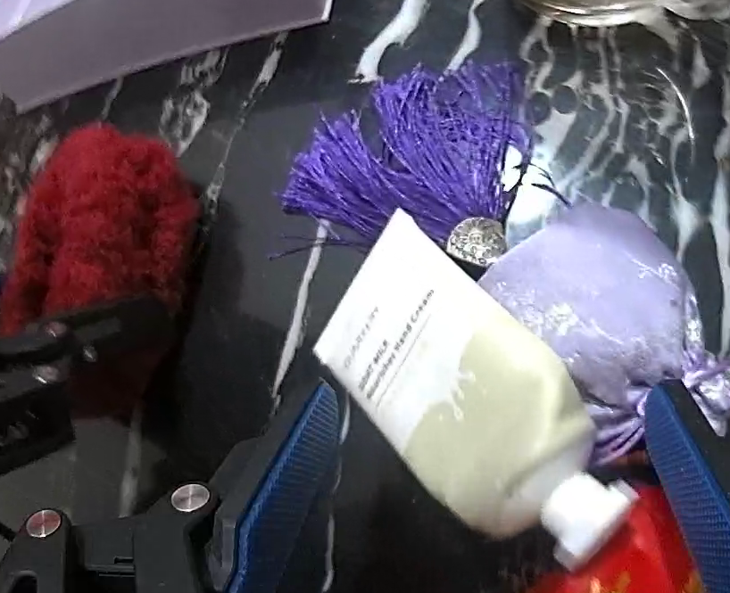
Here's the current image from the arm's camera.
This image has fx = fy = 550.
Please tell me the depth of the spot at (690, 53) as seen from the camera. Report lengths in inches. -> roughly 6.4 inches
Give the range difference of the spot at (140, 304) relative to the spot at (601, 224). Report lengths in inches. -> roughly 1.7 inches
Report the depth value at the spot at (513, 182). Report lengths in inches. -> roughly 6.7 inches
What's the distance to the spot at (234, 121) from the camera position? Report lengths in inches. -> roughly 8.6 inches
